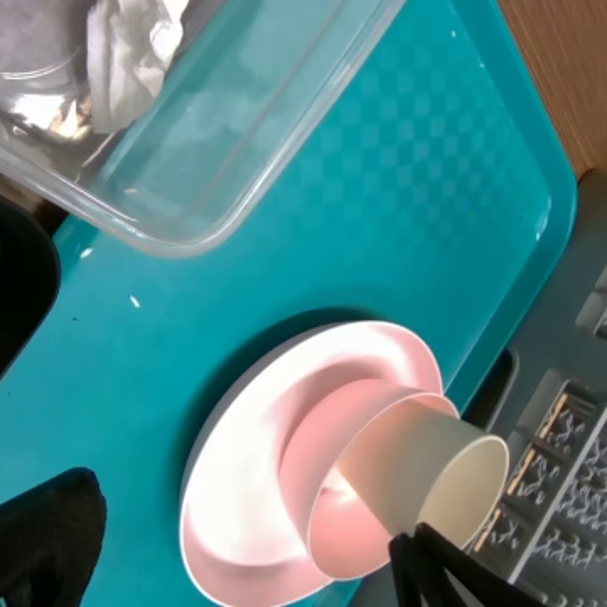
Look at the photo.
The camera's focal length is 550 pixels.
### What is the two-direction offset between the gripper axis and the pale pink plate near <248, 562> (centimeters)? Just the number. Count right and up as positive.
(-7.0, -21.1)

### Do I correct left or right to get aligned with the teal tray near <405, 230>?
right

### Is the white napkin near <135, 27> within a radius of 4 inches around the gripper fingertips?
Nope

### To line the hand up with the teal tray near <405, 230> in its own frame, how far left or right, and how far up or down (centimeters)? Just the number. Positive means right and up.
(2.3, -3.3)

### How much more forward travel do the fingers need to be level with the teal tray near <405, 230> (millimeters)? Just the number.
244

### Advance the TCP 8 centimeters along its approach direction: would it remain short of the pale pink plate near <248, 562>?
Yep

